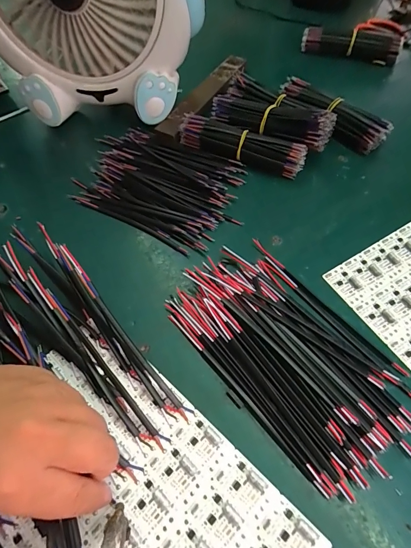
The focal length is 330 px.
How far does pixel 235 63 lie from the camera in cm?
48.2

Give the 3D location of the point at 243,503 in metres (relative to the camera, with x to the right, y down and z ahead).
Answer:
(0.025, 0.154, 0.220)

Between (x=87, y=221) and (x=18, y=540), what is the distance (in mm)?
267

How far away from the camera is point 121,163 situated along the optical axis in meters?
0.38

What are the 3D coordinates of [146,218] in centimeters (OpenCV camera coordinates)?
(-6.2, -5.8, 34.6)

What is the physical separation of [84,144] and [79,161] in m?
0.04

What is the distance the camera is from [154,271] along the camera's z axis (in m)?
0.32

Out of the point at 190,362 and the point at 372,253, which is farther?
the point at 372,253

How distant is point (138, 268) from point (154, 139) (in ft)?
0.60

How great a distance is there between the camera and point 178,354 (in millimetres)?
276

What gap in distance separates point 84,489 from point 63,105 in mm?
432

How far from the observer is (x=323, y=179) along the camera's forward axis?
1.249 ft

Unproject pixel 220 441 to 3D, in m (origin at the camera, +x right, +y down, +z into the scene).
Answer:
(0.011, 0.121, 0.238)

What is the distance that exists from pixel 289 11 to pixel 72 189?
552mm

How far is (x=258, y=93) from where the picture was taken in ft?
1.35

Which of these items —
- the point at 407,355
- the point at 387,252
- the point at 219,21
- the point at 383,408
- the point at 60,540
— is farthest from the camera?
the point at 219,21

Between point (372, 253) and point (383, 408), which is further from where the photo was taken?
point (372, 253)

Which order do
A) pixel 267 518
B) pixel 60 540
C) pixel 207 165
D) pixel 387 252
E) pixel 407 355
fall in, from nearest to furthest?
pixel 60 540, pixel 267 518, pixel 407 355, pixel 387 252, pixel 207 165

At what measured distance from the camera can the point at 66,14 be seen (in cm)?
33.2

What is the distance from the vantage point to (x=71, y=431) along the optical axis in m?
0.18

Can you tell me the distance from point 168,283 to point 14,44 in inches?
13.23

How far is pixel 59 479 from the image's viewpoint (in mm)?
172
